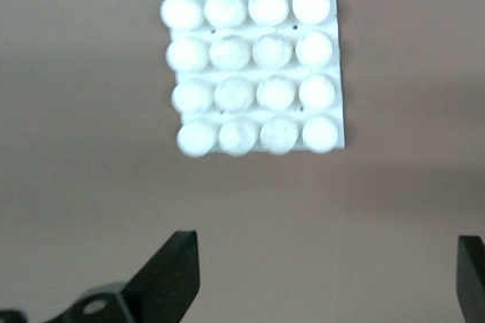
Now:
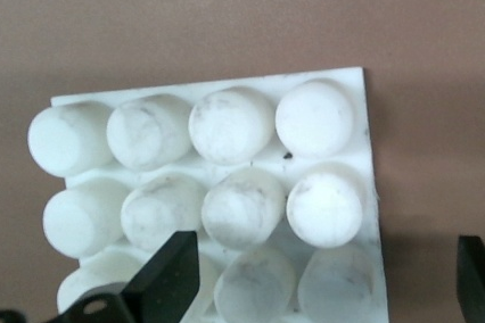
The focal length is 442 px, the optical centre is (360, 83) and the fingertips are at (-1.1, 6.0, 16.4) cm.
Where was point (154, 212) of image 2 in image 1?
[228, 49]
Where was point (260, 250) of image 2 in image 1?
[281, 69]
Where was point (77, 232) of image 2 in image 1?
[186, 60]
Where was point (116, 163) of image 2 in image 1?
[208, 25]
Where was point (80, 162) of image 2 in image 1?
[190, 23]
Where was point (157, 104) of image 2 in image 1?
out of view
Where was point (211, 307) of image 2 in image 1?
[253, 101]
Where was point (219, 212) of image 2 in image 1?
[262, 49]
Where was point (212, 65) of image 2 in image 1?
out of view
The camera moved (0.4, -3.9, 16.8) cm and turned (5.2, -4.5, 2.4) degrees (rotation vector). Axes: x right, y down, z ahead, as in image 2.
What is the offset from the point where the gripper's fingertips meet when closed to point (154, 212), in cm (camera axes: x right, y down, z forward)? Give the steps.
Match in image 1: (228, 49)
Lens distortion: small
Without the rotation = (228, 49) rotated by (-5.2, 4.5, -2.4) degrees = (265, 94)
Parallax in y = 94 - 212 = -118 px
Pixels from centre = 94 - 83 = 11 px
Depth = (focal length * move down - pixels from centre * move ahead) / parallax = (442 * (-3.9) - 11 * 16.8) / (-118) = (-1723.8 - 184.8) / (-118) = -1908.6 / (-118) = 16.2 cm
Right of the camera = (x - centre x) * depth / focal length = (154 - 360) * 16.2 / 442 = -7.6 cm
Down from the camera = (y - centre y) * depth / focal length = (212 - 83) * 16.2 / 442 = 4.7 cm
Offset = (right, down, depth) - fingertips = (-7.6, 4.7, 16.2) - (-1.1, 6.0, 16.4) = (-6.5, -1.3, -0.2) cm
Would the fingertips close on that exact spot? no
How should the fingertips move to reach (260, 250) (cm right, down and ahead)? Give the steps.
Match in image 1: (281, 69)
Lens distortion: small
Without the rotation = (281, 69) rotated by (-5.2, 4.5, -2.4) degrees = (317, 112)
Parallax in y = 112 - 250 = -138 px
Pixels from centre = 112 - 83 = 29 px
Depth = (focal length * move down - pixels from centre * move ahead) / parallax = (442 * (-3.9) - 29 * 16.8) / (-138) = (-1723.8 - 487.2) / (-138) = -2211 / (-138) = 16.0 cm
Right of the camera = (x - centre x) * depth / focal length = (260 - 360) * 16.0 / 442 = -3.6 cm
Down from the camera = (y - centre y) * depth / focal length = (250 - 83) * 16.0 / 442 = 6.0 cm
Offset = (right, down, depth) - fingertips = (-3.6, 6.0, 16.0) - (-1.1, 6.0, 16.4) = (-2.5, 0.0, -0.4) cm
Would the fingertips close on that exact spot? maybe
